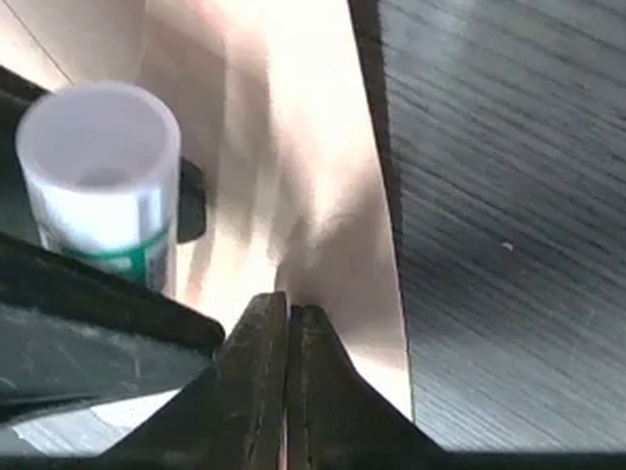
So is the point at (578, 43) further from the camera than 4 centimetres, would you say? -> Yes.
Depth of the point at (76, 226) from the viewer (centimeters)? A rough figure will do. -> 10 centimetres.
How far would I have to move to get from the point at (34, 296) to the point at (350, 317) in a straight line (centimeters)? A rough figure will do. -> 6 centimetres.
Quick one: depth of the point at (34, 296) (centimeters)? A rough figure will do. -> 10 centimetres.
